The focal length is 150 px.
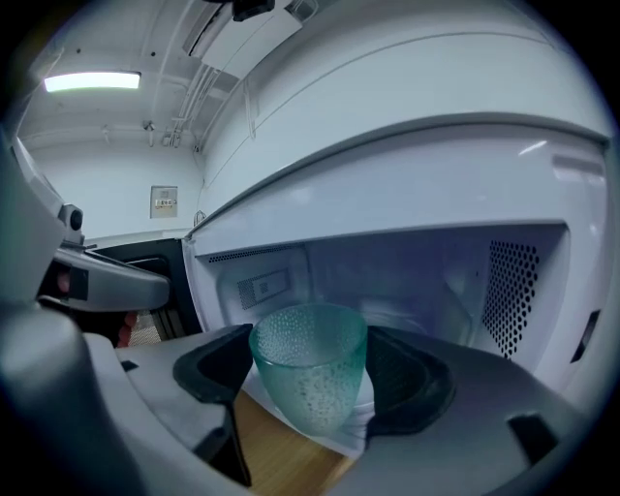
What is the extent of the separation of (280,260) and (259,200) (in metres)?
0.257

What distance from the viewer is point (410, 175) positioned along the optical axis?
0.034m

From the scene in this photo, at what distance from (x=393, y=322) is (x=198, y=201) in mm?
3056

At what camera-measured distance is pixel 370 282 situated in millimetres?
314

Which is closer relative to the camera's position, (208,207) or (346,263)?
(346,263)

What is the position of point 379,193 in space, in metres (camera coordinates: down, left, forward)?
(-0.018, -0.021, 0.040)

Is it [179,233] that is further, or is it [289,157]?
[179,233]

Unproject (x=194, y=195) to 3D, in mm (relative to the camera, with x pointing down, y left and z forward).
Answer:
(-1013, 2032, 2090)

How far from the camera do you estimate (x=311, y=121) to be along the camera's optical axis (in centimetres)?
75.5

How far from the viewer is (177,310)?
0.476ft

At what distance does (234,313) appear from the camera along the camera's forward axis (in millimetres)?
216

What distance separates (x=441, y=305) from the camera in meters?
0.216

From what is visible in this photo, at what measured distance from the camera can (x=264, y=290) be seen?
11.35 inches

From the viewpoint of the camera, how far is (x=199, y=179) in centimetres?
212.6

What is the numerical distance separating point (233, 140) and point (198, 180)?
1339 mm

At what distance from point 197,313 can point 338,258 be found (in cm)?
29.9

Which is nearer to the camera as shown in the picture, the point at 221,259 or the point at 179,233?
the point at 221,259

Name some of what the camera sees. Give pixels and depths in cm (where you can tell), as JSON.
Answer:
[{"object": "white sill", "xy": [354, 428]}, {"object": "chamber", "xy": [387, 271], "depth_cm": 28.9}, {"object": "cup", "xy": [310, 373]}, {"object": "perforated panel", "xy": [509, 291]}]
